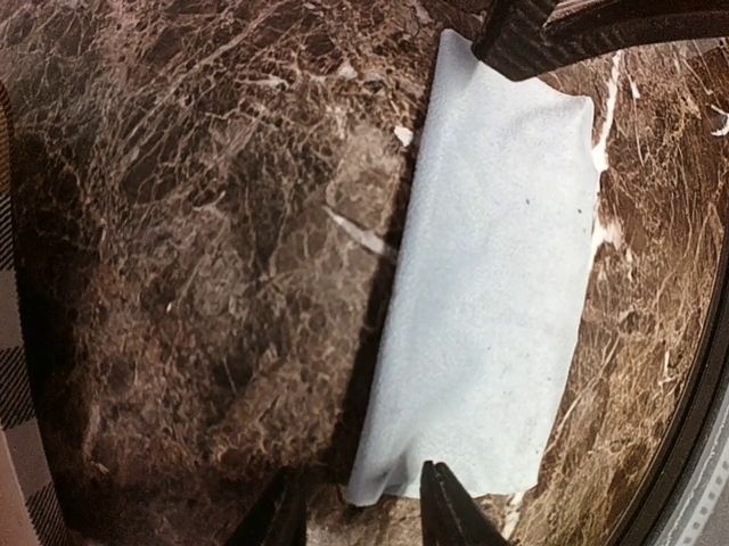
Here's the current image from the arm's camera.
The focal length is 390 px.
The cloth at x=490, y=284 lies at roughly eleven centimetres from the camera.
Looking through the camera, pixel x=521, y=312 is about eleven centimetres away.
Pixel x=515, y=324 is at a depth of eleven centimetres.
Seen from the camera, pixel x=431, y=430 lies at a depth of ten centimetres.
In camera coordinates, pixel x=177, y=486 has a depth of nine centimetres.
